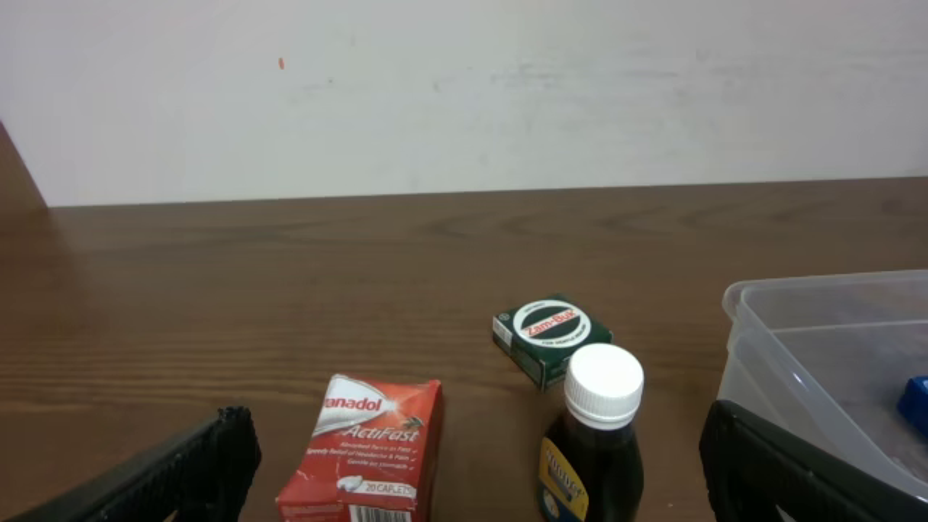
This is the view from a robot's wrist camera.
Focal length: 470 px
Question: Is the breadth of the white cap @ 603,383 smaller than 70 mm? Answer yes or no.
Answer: yes

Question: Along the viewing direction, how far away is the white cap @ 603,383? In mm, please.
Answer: approx. 181 mm

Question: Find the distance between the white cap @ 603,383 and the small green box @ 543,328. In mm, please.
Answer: approx. 162 mm

